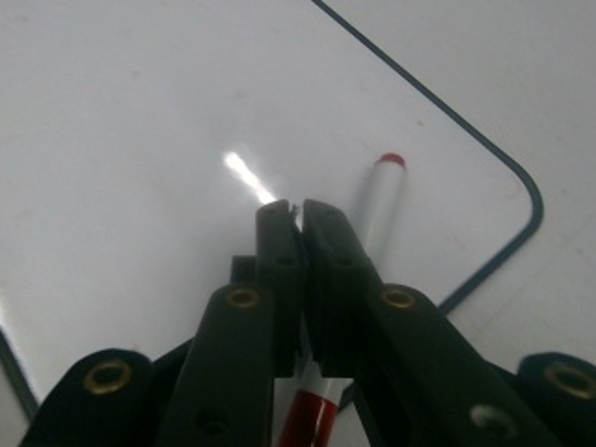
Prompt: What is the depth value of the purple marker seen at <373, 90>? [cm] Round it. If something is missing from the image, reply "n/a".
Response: n/a

Prompt: Estimate depth: the red marker seen at <377, 200>. [cm] Round it. If something is missing from the image, reply "n/a".
Response: About 13 cm.

